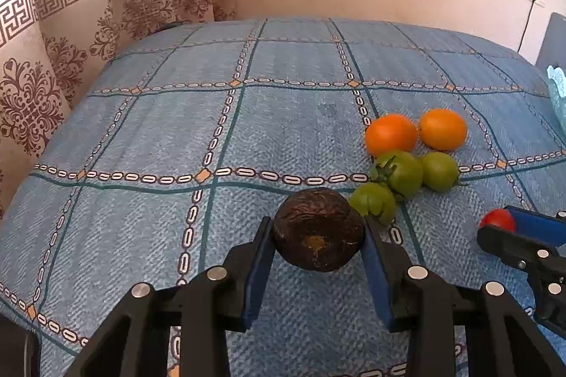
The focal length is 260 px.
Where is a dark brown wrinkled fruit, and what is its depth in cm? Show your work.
Position in the image: (317, 229)
Edges: (285, 199), (348, 262)
Size in the image = √((348 − 285)² + (262 − 199)²) = 89 px
True size ≈ 3.7 cm
Depth = focal length × true size ÷ size in the image = 260 × 3.7 ÷ 89 = 10.8 cm
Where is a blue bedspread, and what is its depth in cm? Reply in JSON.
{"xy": [157, 139], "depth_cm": 19.6}
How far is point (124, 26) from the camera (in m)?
0.397
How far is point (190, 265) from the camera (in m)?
0.126
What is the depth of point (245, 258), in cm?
8.3
